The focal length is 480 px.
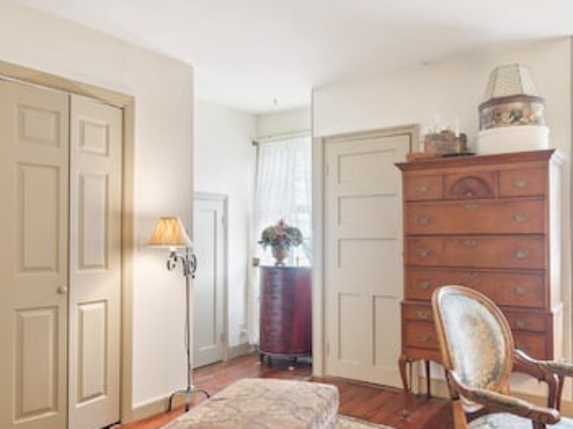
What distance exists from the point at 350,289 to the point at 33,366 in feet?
7.82

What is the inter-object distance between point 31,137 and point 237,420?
2092 mm

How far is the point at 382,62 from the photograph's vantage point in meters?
3.78

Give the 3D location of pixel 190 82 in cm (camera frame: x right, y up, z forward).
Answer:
(-74, 103, 389)

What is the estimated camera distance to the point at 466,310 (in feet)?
6.71

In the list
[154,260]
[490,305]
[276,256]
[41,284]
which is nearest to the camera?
[490,305]

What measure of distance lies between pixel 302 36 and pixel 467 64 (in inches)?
51.0

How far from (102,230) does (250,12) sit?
5.54 feet

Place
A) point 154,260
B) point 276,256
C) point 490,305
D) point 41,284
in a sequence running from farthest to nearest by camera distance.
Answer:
point 276,256 → point 154,260 → point 41,284 → point 490,305

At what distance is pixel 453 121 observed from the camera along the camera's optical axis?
11.9ft

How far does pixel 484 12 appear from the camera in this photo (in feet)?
9.53

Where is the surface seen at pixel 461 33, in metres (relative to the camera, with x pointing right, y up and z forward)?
(1.20, 1.23, 3.21)

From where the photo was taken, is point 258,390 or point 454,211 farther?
point 454,211

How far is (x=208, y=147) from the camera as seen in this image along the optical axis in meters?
4.93

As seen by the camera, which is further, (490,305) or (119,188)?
(119,188)

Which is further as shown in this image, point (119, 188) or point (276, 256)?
point (276, 256)

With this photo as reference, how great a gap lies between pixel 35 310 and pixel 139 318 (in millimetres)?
713

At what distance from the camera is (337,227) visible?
13.8 ft

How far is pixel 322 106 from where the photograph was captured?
14.3ft

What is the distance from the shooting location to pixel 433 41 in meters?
3.35

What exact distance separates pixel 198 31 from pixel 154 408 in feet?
8.71

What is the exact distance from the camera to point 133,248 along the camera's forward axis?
341 centimetres

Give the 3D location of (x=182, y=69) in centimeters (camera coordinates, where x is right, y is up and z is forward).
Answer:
(-79, 112, 383)
